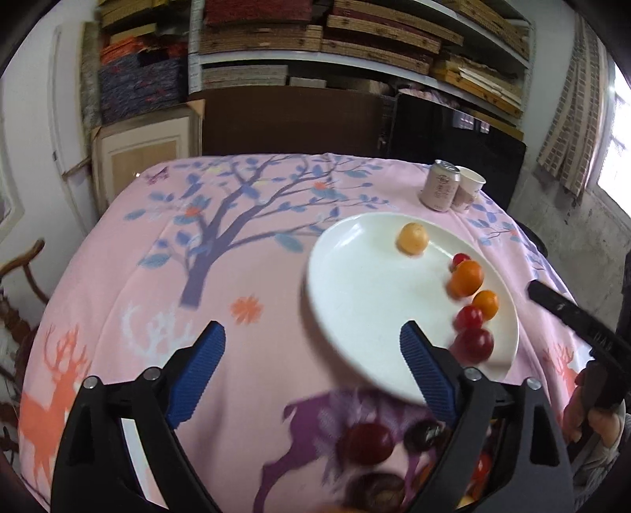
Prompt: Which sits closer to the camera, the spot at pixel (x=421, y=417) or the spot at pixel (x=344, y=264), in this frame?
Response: The nearer one is the spot at pixel (x=421, y=417).

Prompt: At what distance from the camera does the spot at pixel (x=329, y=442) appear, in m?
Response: Its depth is about 0.146 m.

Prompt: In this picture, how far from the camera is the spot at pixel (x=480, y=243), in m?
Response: Close to 0.355 m.

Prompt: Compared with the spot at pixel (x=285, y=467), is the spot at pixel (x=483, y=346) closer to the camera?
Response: no

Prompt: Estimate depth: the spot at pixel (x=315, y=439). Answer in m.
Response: It's 0.148 m away.

